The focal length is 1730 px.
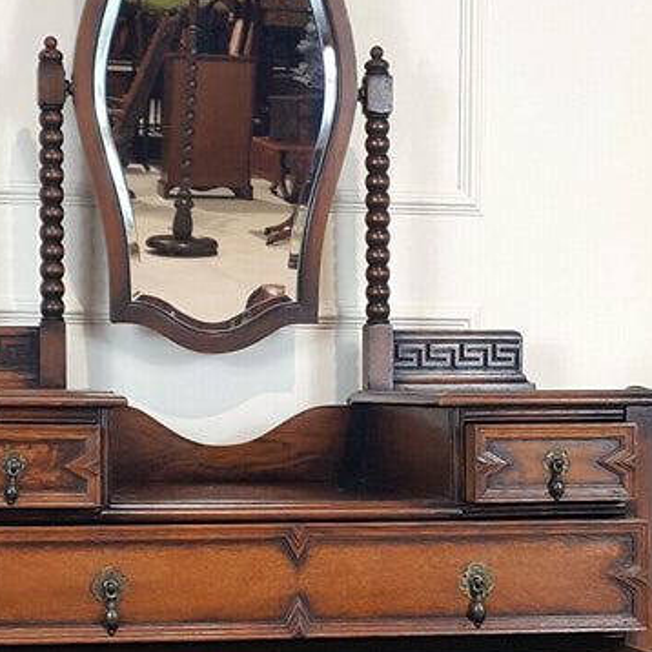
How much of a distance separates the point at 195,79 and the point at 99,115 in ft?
0.52

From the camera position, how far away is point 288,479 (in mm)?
2659

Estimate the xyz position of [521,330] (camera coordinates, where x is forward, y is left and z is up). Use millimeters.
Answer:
(2893, -323, -9)

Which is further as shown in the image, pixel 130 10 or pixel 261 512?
pixel 130 10

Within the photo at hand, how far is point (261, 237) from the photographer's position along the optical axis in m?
2.70

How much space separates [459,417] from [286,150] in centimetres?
64

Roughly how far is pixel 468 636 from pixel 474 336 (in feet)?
1.90

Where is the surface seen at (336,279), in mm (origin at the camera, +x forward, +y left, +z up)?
(2808, -16, 74)

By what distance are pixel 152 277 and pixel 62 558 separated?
2.19ft

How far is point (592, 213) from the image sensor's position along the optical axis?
2.93 metres

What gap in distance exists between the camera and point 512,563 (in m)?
2.23

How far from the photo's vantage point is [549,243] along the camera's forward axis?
291 centimetres

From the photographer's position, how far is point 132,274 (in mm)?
2666

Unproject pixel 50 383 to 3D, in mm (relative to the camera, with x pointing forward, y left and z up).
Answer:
(2567, 410, -85)

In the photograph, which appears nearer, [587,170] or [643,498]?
[643,498]

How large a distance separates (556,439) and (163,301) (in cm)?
71

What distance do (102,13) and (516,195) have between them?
2.43 ft

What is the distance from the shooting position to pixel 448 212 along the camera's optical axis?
2871mm

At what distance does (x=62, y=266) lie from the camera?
263 cm

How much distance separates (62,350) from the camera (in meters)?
2.58
